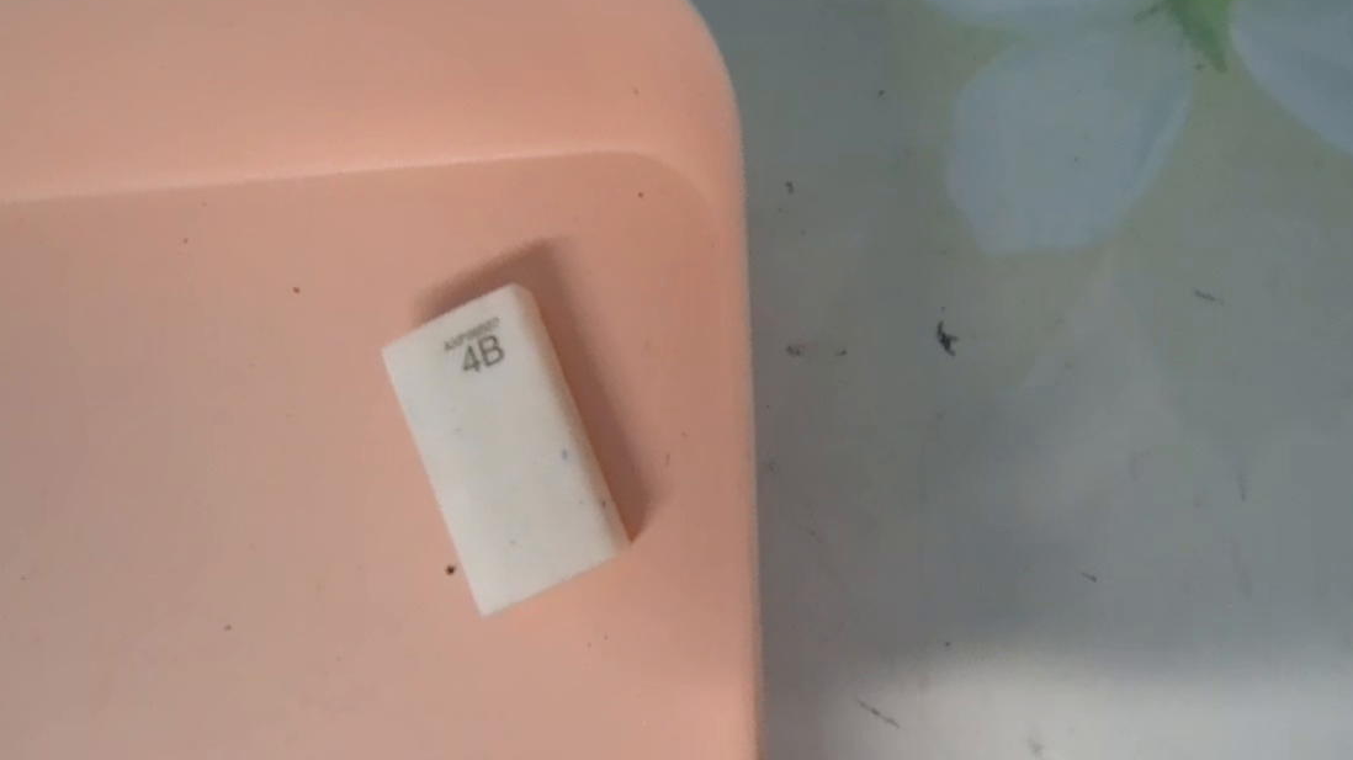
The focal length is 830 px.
### For my lab report, what is the width of the white eraser at pixel (483, 396)? Measure in centimetres. Just the number.
2.7

### In the real world, how long is the white eraser at pixel (483, 396)? Measure in centimetres. Just the number.
4.7

### How far into the scene is the white eraser at pixel (483, 396), counting from the camera? Measure in centimetres. Just the number.
14.3

